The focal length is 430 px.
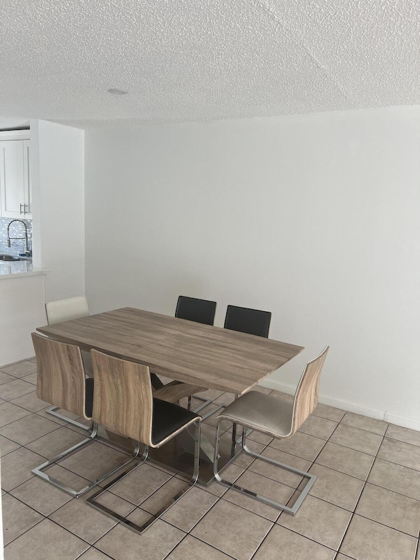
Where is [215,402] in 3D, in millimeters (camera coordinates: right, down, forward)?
(50, 1084, 3828)

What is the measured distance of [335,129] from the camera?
3576mm

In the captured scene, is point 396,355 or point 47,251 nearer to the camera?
point 396,355

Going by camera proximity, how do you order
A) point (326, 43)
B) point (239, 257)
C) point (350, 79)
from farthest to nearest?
point (239, 257)
point (350, 79)
point (326, 43)

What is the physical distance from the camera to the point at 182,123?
4.34 m

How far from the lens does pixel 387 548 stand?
2.19m

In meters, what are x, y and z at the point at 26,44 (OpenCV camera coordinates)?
(-0.97, -1.25, 2.29)

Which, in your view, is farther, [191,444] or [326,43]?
[191,444]

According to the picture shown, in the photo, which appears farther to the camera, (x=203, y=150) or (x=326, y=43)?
(x=203, y=150)

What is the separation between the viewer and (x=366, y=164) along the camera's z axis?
3.49 meters

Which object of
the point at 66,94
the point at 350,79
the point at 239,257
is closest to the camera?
the point at 350,79

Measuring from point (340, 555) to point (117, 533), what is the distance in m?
1.13

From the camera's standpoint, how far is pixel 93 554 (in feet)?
6.78

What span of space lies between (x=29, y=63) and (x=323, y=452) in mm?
3202

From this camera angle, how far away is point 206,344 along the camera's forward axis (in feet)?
9.70

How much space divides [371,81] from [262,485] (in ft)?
8.55

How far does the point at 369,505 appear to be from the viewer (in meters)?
2.51

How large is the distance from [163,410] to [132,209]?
2.79m

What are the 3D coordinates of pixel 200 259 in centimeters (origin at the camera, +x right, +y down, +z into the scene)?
(-10, -21, 442)

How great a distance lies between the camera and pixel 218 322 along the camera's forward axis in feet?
14.3

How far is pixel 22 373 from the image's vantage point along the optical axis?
420 cm

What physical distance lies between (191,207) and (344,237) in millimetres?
1578

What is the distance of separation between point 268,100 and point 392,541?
9.69ft
